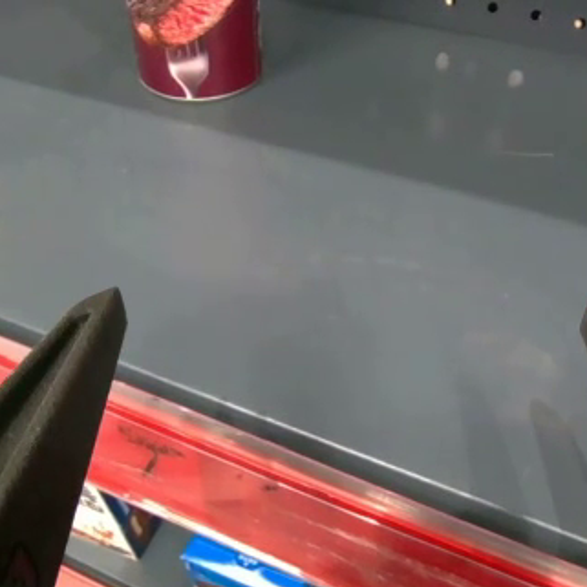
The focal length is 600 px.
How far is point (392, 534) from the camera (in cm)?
16.4
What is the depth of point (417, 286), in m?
0.213
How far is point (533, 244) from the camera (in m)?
0.228
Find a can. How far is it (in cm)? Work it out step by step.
Location: (198, 35)
Edges: (136, 50), (260, 50)
Size in pixels = 260 - 136 = 124 px
True size ≈ 5.9 cm
Depth = focal length · true size / size in pixels = 600 · 5.9 / 124 = 28.5 cm
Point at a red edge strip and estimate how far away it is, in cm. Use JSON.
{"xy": [384, 551], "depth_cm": 17.0}
